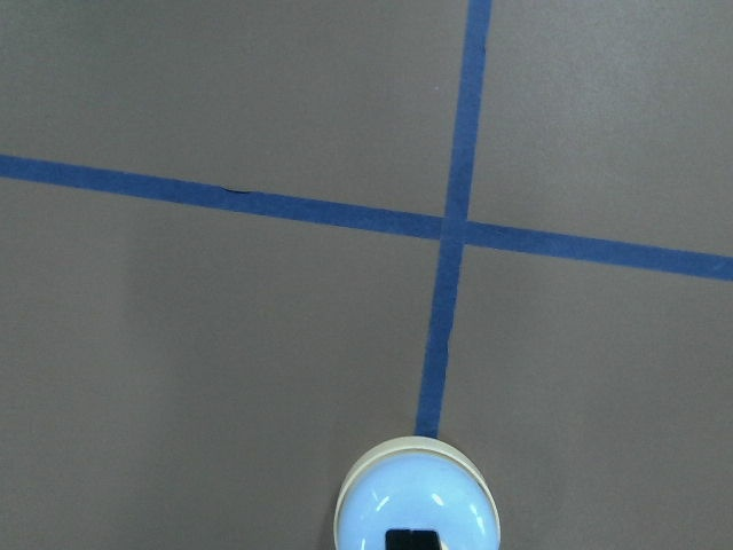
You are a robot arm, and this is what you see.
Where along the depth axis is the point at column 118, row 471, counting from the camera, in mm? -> 230 mm.
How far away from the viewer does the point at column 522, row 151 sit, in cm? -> 22.9 cm.
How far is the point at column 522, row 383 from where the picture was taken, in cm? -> 22.4 cm.
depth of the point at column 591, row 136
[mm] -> 227 mm.
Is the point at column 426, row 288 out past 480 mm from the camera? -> No.
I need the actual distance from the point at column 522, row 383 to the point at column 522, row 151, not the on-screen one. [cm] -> 9.9 cm.
